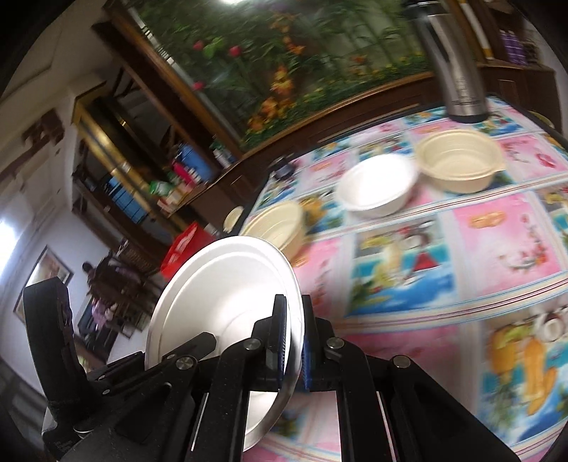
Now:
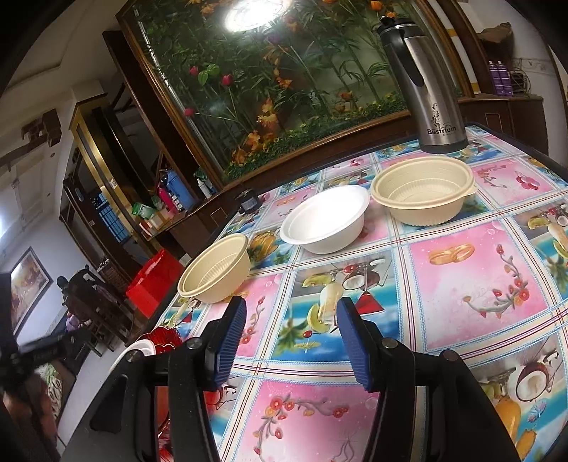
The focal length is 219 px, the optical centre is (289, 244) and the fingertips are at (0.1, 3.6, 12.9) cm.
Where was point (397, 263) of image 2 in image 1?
[443, 225]
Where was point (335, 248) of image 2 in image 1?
[387, 212]
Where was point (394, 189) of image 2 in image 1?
[432, 157]
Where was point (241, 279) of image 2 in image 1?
[298, 245]
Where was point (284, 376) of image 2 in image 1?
[363, 329]
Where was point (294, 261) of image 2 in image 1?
[348, 225]
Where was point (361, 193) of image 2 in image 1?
[405, 162]
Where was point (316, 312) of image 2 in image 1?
[380, 270]
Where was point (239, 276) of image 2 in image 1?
[297, 242]
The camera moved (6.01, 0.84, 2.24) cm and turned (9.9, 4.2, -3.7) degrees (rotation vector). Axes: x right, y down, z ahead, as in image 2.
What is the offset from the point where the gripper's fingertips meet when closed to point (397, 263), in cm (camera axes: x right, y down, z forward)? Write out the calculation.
Same point in image 1: (443, 225)
Lens distortion: too large to triangulate
Depth ~ 21.2 cm
Right of the camera ~ 11.4 cm
Down from the camera ~ 2.0 cm
Offset = (right, down, depth) - fingertips = (11.4, 2.0, 21.2) - (0.1, 3.6, 12.9) = (11.3, -1.6, 8.3) cm
Would closing now pinch that exact spot? no
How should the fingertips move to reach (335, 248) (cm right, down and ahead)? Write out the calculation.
Same point in image 1: (387, 212)
Lens distortion: too large to triangulate
Depth ~ 26.7 cm
Right of the camera = (x - centre x) * depth / focal length = (335 - 289) * 26.7 / 219 = 5.6 cm
Down from the camera = (y - centre y) * depth / focal length = (248 - 244) * 26.7 / 219 = 0.5 cm
Offset = (right, down, depth) - fingertips = (5.6, 0.5, 26.7) - (0.1, 3.6, 12.9) = (5.5, -3.1, 13.8) cm
Would closing now pinch that exact spot? no
